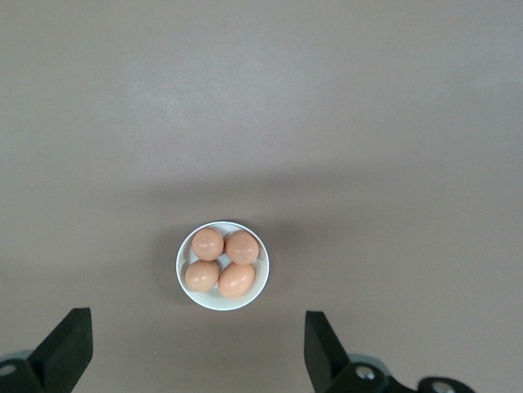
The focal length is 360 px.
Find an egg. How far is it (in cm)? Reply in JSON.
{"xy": [236, 279], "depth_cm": 46.7}
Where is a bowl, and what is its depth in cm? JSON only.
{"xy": [209, 299], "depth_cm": 48.3}
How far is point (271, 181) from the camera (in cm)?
49.5
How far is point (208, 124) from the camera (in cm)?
48.4
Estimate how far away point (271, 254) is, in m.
0.509
